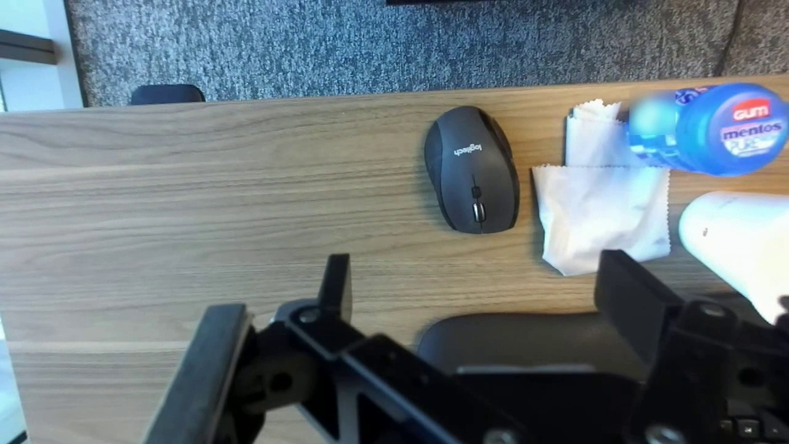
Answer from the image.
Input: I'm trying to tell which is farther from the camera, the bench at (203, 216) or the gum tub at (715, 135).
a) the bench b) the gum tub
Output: a
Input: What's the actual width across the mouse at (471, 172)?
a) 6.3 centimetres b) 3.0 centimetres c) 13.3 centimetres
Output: a
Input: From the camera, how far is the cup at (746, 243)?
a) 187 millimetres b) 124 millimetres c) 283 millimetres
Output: c
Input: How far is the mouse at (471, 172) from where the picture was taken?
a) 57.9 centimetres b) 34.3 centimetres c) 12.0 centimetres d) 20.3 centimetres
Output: b
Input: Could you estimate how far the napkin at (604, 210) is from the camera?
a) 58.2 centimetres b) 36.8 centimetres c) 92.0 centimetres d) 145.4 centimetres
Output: b
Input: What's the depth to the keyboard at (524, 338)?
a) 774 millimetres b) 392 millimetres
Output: b
